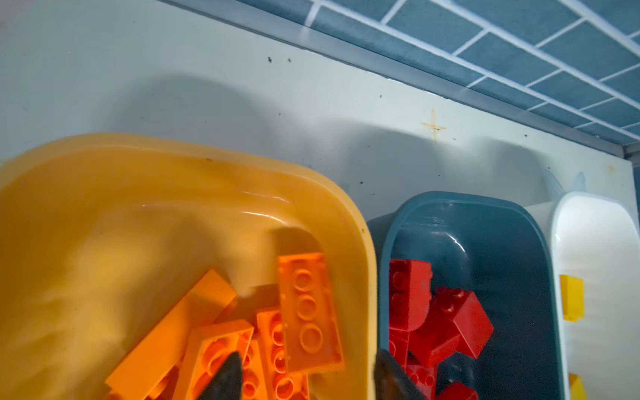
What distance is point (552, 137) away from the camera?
374mm

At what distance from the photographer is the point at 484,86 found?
0.340 metres

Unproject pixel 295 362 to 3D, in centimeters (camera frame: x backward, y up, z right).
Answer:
(-13.5, -8.5, -1.4)

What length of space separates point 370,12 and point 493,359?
0.993ft

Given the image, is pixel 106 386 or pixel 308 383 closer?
pixel 106 386

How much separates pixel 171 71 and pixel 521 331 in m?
0.323

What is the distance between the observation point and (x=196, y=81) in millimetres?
173

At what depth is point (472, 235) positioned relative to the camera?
0.746 ft

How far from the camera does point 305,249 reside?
182mm

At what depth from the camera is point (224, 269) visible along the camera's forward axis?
0.159 meters

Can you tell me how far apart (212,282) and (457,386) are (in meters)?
0.230

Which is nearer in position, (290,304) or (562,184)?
(290,304)

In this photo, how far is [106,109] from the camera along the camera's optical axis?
14.8cm

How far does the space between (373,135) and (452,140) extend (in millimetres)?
105

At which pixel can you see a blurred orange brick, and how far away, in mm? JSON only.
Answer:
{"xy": [309, 313], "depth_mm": 146}

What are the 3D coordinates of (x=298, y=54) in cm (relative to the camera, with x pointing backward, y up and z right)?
(-21.3, 11.1, -1.9)

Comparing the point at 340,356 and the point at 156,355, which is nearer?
the point at 156,355

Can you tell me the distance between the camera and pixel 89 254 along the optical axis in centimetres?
12.9
